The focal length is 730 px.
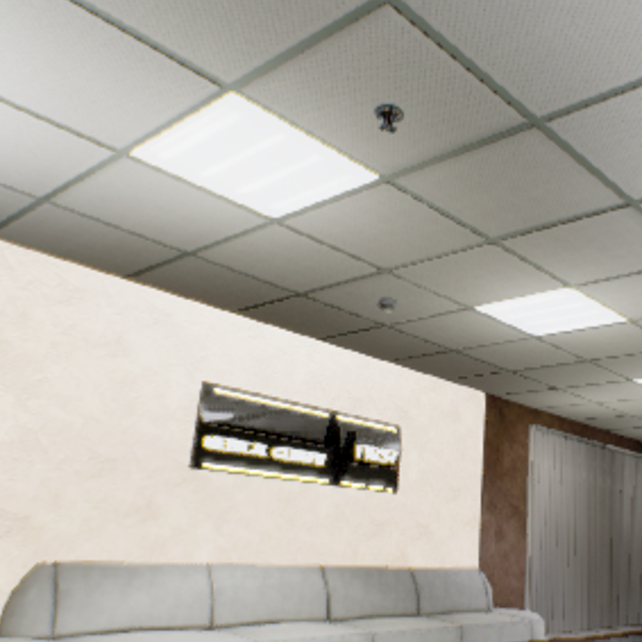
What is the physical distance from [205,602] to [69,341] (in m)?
2.29

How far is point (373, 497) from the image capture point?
303 inches

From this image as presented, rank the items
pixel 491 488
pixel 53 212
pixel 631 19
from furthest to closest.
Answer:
1. pixel 491 488
2. pixel 53 212
3. pixel 631 19

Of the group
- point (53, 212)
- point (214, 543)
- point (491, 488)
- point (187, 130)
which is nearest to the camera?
point (187, 130)

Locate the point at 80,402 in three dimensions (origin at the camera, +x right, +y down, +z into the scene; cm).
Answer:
(-174, 63, 598)

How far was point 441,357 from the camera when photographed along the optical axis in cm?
769

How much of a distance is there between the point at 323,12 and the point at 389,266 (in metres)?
2.62

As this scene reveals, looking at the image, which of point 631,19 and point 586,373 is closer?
point 631,19

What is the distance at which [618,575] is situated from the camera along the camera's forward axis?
10533 mm

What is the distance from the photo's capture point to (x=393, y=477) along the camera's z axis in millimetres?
7864

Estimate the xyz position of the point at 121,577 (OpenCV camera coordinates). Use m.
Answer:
(-1.41, 1.90, 5.73)

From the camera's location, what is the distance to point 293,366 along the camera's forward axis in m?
7.32

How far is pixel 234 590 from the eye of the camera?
6224mm

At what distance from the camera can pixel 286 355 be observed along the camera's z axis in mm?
7288

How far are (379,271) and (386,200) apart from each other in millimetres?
1202

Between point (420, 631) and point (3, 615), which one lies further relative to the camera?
point (420, 631)

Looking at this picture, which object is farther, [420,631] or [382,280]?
[420,631]

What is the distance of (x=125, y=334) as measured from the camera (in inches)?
248

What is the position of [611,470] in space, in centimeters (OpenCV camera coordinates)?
(465, 240, 1087)

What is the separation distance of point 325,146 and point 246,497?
152 inches

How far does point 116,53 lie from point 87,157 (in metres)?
1.08

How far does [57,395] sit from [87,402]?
218 millimetres

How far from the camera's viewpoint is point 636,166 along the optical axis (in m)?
3.57
